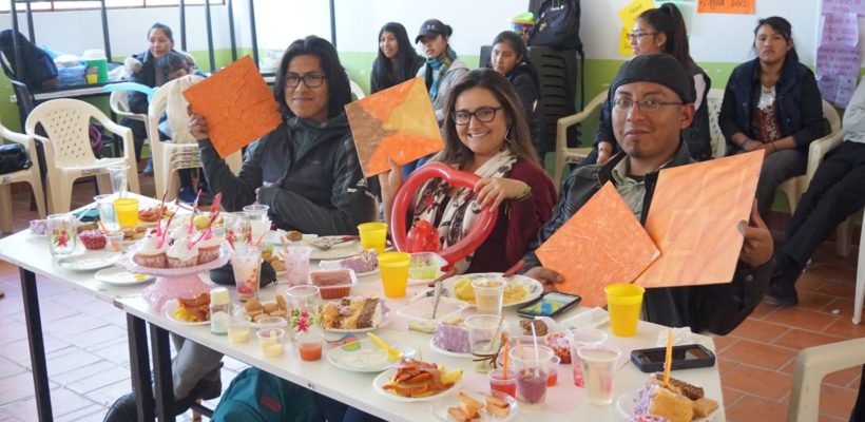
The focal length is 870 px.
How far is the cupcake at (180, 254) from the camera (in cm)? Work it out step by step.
Opposite edges: (165, 252), (199, 252)
Actual size across the line of sight: about 8.6 cm
Size in the image = 199 - 165 = 34 px
Depth = focal length * actual size / size in the image = 870 * 8.6 / 34 = 220.1 cm
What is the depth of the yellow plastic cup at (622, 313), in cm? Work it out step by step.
Opposite edges: (624, 283), (624, 337)
Actual size across the line of sight: about 12.3 cm
Size in the image = 337 - 283 = 54 px
Depth = focal length * actual size / size in the image = 870 * 12.3 / 54 = 198.2 cm
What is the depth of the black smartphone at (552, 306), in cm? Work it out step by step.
Opposite edges: (517, 312), (581, 298)
Actual size across the line of sight: about 16.0 cm
Size in the image = sqrt((581 - 517)^2 + (312 - 298)^2) = 66 px
Depth = focal length * actual size / size in the image = 870 * 16.0 / 66 = 210.9 cm
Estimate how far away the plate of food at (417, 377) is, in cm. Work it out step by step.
Opposite edges: (378, 375), (453, 389)
Actual size across the line of sight: about 15.2 cm
Size in the image = sqrt((453 - 378)^2 + (389 - 375)^2) = 76 px
Depth = focal length * actual size / size in the image = 870 * 15.2 / 76 = 174.0 cm
